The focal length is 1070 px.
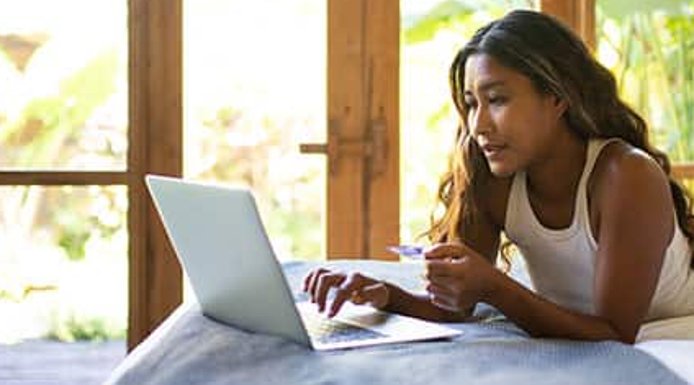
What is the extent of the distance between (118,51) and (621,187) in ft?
6.05

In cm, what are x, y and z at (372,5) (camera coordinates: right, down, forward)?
(7, -51, 297)

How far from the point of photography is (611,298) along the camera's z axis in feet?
4.90

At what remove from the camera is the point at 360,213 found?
302cm

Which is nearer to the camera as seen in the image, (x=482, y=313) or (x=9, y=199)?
(x=482, y=313)

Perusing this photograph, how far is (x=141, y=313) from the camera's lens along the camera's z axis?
2967mm

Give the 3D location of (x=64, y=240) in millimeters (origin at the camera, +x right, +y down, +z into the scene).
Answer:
(-771, 131, 3015)

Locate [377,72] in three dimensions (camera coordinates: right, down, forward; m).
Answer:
(0.08, -0.33, 2.98)

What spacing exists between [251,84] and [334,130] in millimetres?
308

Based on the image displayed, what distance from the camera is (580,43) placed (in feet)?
5.89

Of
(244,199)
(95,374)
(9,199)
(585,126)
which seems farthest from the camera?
(95,374)

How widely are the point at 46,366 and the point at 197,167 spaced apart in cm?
126

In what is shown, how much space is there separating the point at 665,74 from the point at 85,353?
2.37 m

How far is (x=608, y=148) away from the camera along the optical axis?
169cm

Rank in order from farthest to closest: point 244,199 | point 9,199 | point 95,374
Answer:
1. point 95,374
2. point 9,199
3. point 244,199

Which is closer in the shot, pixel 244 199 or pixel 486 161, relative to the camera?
pixel 244 199

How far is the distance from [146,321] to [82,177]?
43 cm

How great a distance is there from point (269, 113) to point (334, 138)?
258mm

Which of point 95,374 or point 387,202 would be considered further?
point 95,374

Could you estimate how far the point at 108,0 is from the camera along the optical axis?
9.92 ft

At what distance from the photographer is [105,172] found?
2.91 metres

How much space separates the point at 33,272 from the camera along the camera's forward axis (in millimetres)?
3087

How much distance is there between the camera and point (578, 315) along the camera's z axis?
1.48 metres
